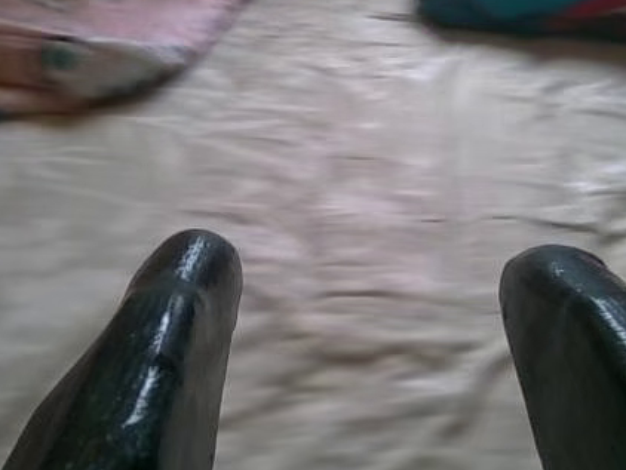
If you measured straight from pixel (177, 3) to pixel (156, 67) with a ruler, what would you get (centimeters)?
22.4 cm
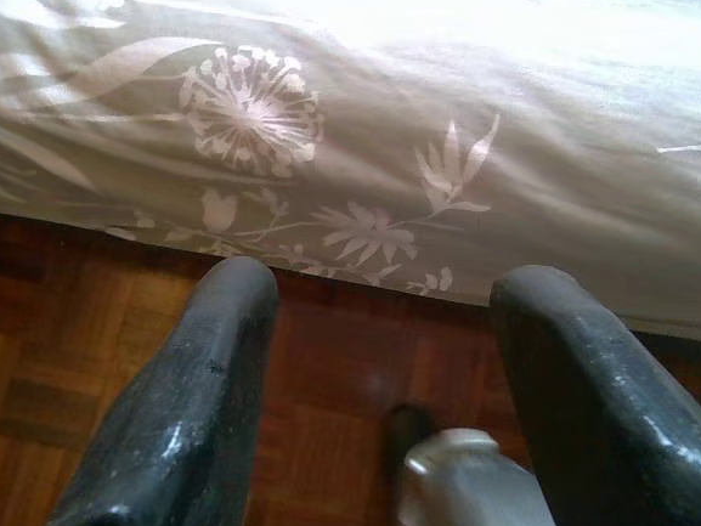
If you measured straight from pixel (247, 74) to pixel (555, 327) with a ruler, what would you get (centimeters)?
26.7 cm
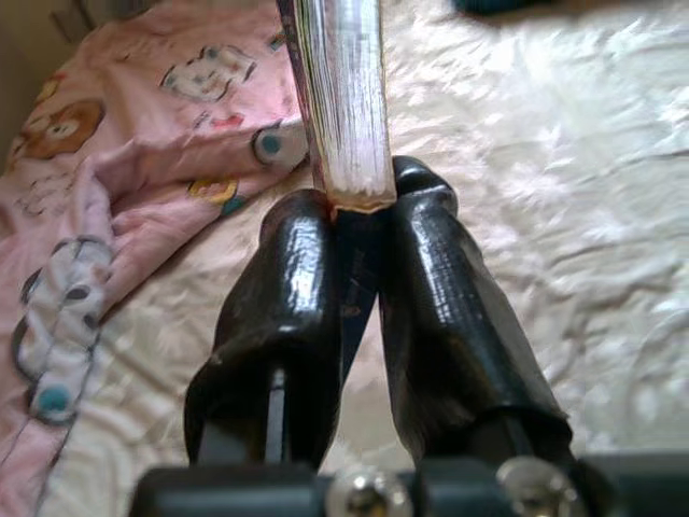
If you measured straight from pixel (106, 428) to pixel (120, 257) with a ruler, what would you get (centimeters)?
20.1 cm
